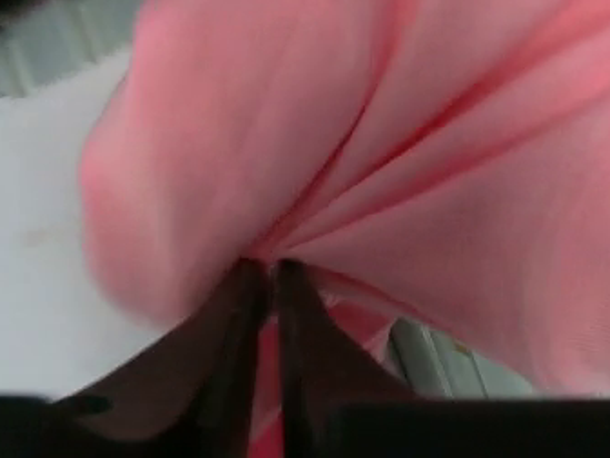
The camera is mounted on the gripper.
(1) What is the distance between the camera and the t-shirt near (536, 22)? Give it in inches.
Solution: 5 inches
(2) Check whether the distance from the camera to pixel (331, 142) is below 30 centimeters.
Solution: Yep
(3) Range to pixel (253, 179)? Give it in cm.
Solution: 15 centimeters
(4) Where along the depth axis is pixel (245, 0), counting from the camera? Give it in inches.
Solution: 6 inches
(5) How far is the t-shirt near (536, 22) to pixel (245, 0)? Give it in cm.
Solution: 6 centimeters
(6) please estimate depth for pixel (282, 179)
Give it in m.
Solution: 0.15 meters
